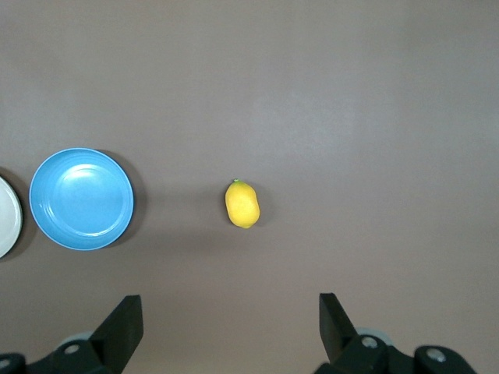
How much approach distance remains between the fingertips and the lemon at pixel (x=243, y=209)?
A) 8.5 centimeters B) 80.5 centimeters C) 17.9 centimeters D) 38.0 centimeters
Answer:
D
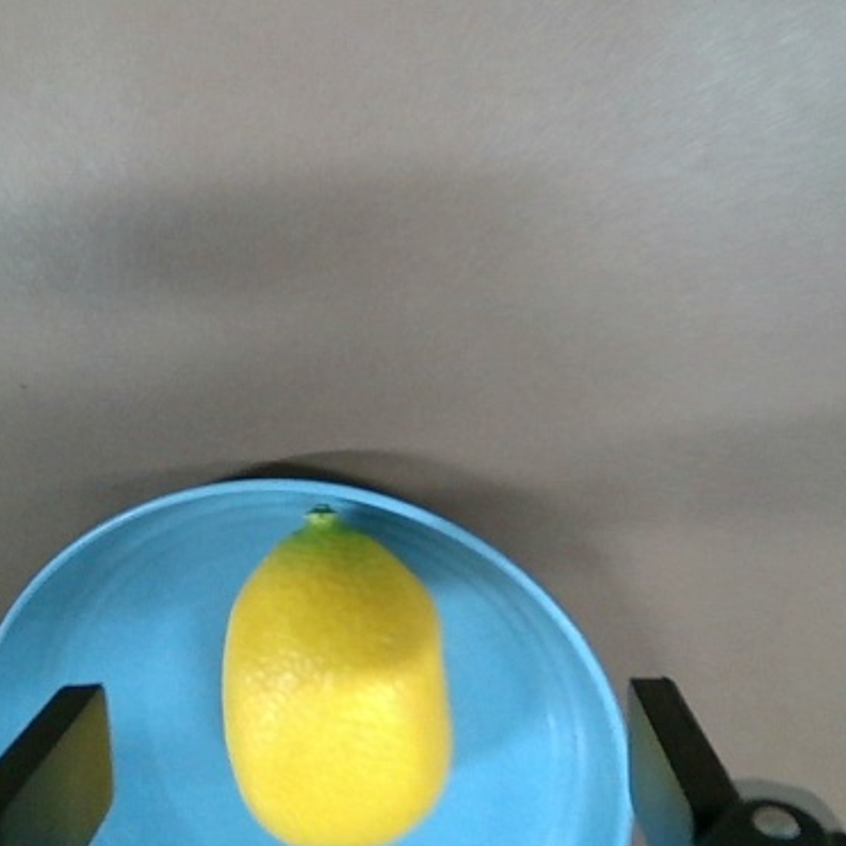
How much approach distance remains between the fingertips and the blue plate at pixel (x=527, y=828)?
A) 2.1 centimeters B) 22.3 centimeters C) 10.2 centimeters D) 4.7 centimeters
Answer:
C
